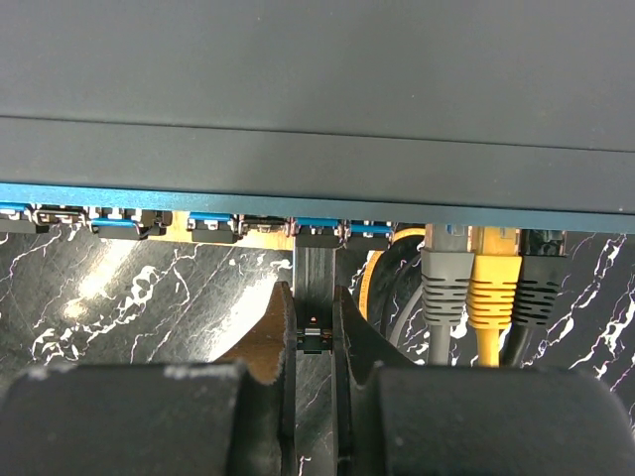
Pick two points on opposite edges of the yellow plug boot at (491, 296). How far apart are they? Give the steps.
Physical size ~ 1.3 cm
Edge pixels: (468, 294), (513, 298)
Apparent size = sqrt((513 - 468)**2 + (298 - 294)**2) = 45 px
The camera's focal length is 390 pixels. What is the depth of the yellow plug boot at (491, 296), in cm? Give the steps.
Depth = focal length * physical size / apparent size = 390 * 1.3 / 45 = 11.3 cm
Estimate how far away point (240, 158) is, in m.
0.096
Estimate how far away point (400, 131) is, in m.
0.096
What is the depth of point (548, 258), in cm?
11.2
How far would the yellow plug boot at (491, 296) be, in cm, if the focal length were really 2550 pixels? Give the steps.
Depth = focal length * physical size / apparent size = 2550 * 1.3 / 45 = 73.7 cm
